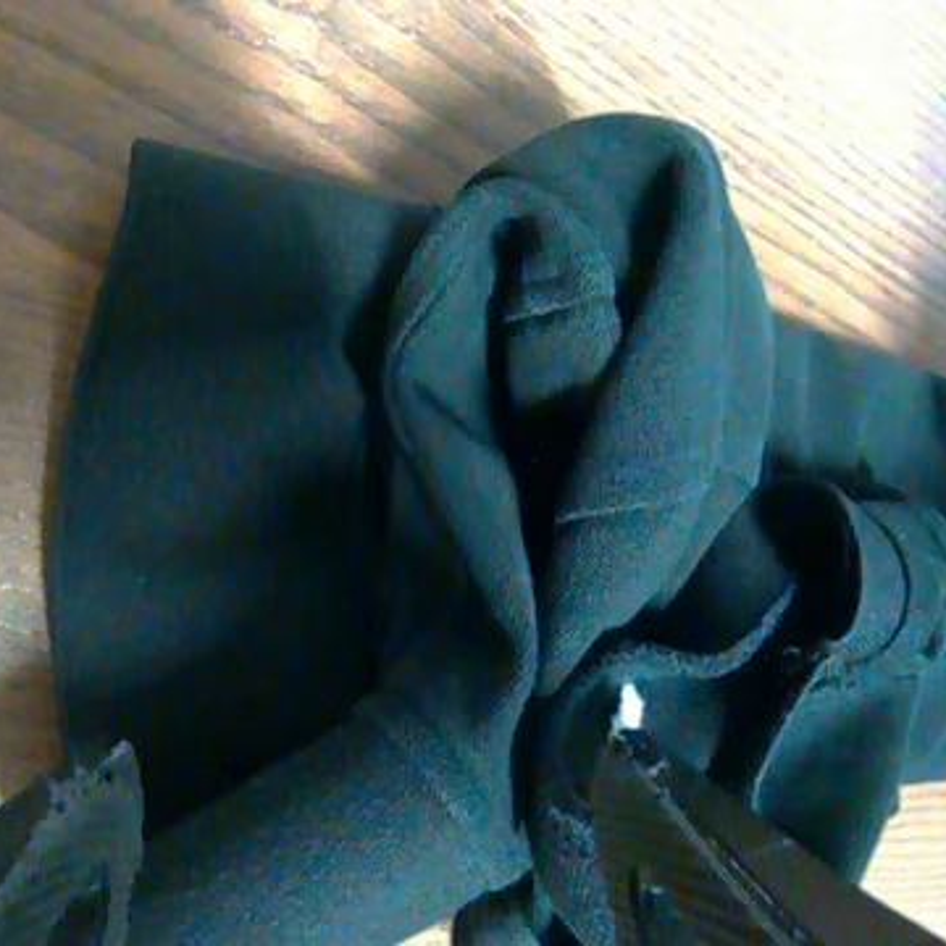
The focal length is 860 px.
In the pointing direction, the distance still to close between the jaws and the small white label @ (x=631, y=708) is 5.4 centimetres.
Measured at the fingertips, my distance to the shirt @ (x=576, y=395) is 8.1 centimetres.
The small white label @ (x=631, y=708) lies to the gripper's right.
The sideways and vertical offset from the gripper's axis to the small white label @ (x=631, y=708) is 5.0 centimetres right and 3.8 centimetres down.
